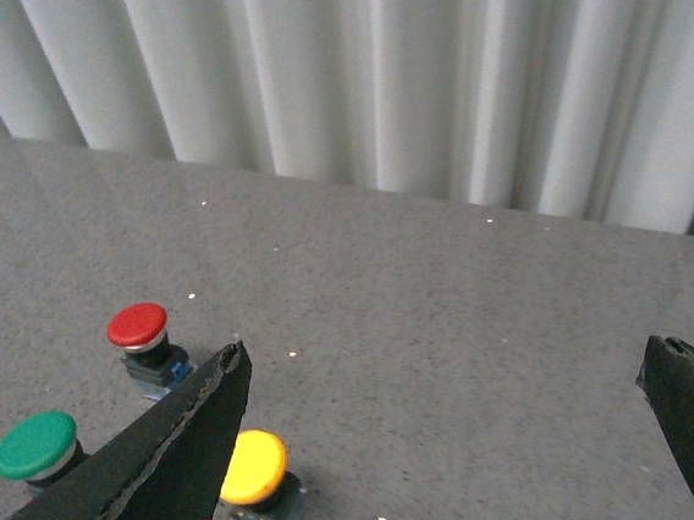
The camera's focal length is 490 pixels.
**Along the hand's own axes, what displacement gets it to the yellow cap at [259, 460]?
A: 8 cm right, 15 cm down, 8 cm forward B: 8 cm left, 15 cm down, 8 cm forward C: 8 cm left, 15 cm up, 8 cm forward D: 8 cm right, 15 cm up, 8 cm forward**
B: 8 cm left, 15 cm down, 8 cm forward

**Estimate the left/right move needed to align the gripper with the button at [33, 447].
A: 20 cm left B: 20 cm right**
A: 20 cm left

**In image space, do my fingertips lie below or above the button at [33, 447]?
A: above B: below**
A: above

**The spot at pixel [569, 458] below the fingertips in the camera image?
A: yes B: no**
A: yes

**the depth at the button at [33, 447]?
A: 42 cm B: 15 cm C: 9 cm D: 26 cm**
D: 26 cm

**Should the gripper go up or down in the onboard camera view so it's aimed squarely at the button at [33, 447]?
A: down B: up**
A: down

